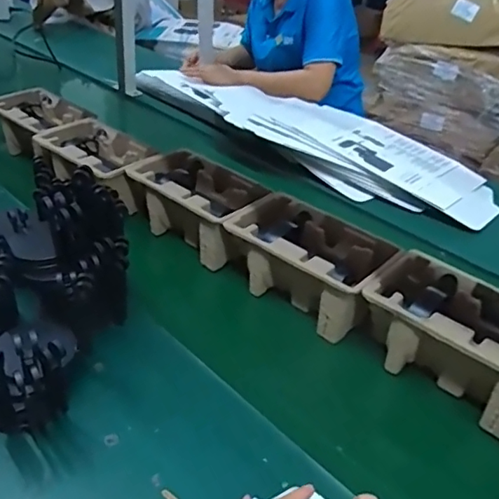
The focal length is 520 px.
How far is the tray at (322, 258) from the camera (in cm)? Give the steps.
Endpoints: (224, 226), (366, 302)
Physical size ≈ 24.2 cm
Size in the image = √((366 - 224)² + (302 - 226)²) = 161 px
Distance from the camera = focal length × physical size / size in the image = 520 × 24.2 / 161 = 78.2 cm
